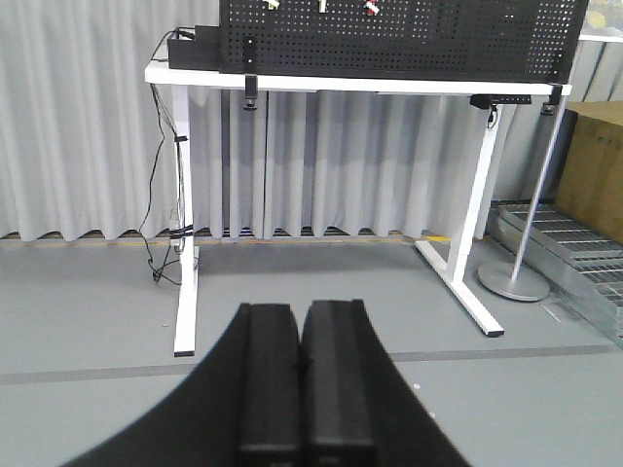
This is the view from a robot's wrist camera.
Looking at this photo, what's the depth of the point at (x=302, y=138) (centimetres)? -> It's 202.7 cm away.
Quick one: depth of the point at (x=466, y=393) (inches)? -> Estimated at 55.8 in.
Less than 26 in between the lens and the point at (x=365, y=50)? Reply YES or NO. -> NO
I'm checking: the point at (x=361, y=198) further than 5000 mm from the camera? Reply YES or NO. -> NO
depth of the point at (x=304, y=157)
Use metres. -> 2.076 m or so.
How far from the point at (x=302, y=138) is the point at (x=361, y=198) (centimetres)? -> Looks like 42.5 cm.
